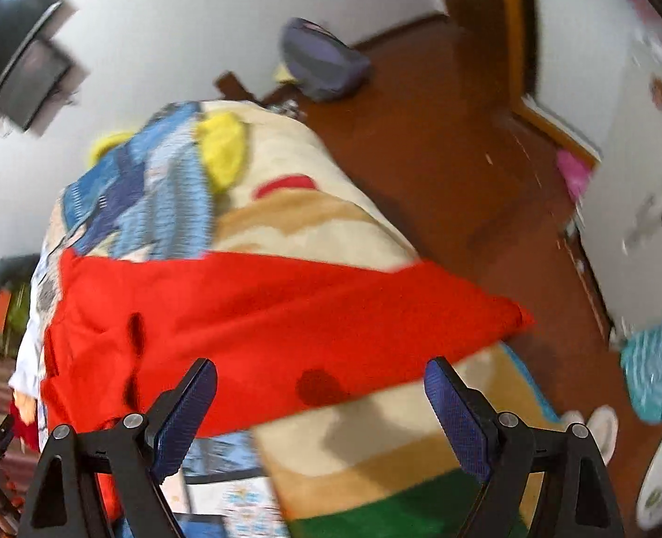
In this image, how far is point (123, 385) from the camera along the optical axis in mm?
214

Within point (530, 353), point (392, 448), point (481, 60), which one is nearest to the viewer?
point (392, 448)

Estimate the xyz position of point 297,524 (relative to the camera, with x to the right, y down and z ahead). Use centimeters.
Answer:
(-1.9, 16.1, 12.7)

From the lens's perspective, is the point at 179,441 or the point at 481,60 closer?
the point at 179,441

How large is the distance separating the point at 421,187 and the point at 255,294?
80.2 cm

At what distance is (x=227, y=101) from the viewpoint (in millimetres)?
525

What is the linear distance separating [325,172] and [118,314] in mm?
322

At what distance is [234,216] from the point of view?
29.0 cm

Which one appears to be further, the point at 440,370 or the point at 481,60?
the point at 481,60

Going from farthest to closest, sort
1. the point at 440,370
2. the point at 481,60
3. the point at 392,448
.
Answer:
the point at 481,60 → the point at 392,448 → the point at 440,370

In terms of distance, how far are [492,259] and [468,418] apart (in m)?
0.741

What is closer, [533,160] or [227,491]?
[227,491]

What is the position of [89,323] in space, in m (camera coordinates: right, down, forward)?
(-0.342, 0.074, 0.296)

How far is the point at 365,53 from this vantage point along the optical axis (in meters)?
1.326

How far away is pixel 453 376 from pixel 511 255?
2.427ft

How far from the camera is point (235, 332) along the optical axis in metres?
0.183

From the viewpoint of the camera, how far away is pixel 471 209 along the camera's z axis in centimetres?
76.7

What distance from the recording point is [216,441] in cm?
16.6

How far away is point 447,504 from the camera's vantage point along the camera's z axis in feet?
0.386

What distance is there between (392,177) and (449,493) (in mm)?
917

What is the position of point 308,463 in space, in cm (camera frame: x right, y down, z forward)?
(-1.3, 11.9, 14.7)

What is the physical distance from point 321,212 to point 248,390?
164 millimetres

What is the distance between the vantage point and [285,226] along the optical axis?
0.814 feet
